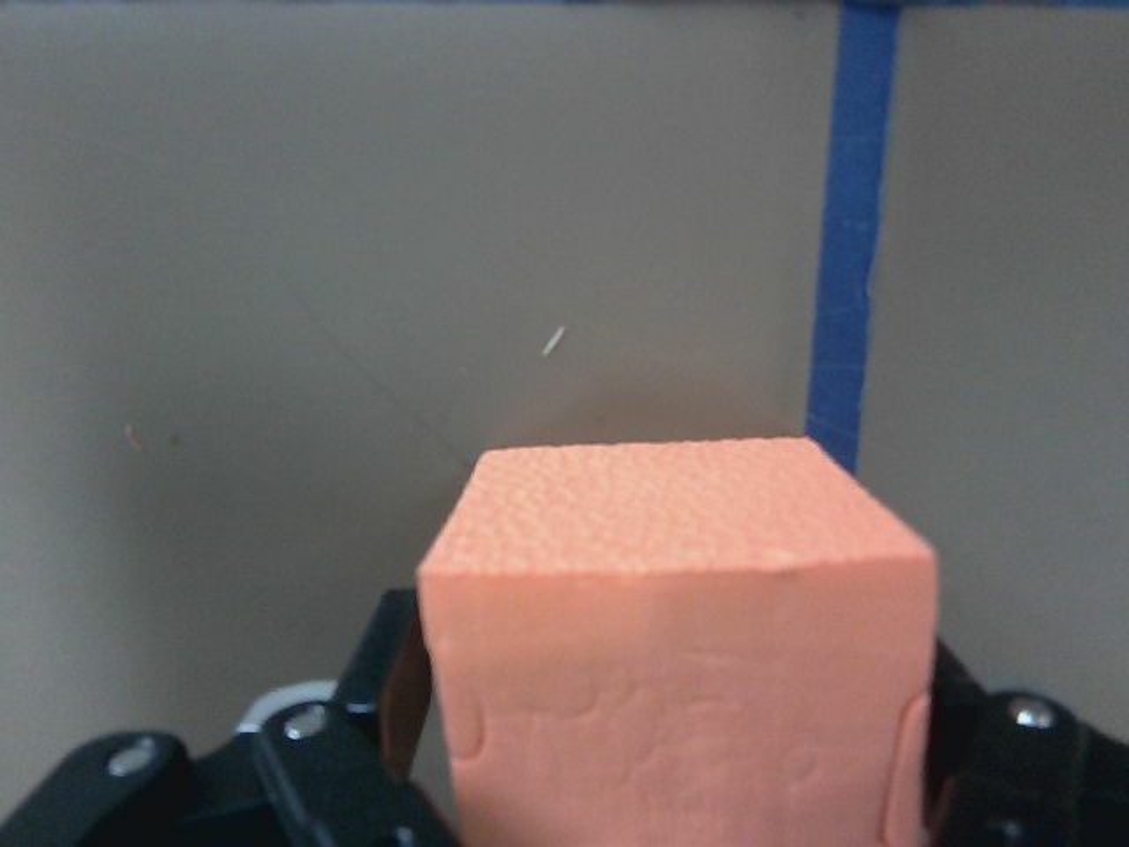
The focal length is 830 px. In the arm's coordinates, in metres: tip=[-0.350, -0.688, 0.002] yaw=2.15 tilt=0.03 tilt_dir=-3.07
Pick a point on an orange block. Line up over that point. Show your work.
Orange block: at (680, 634)
Where the gripper would land: (638, 621)
Error right in the picture: about 0.000 m
Error up in the picture: about 0.026 m
Picture right, in the arm's axes = (cos(yaw), sin(yaw)) = (cos(2.15), sin(2.15)) = (-0.547, 0.837)
Picture up, in the arm's axes = (-sin(yaw), cos(yaw)) = (-0.837, -0.547)
Move = error right * picture right + error up * picture up = 0.000 * (-0.547, 0.837) + 0.026 * (-0.837, -0.547) = (-0.022, -0.014) m
Goal = tip + move = (-0.350, -0.688) + (-0.022, -0.014) = (-0.372, -0.702) m
Length of the move = sqrt((-0.022)^2 + (-0.014)^2) = 0.026 m
Already lined up (within 0.02 m)? 0.026 >= 0.02, so no
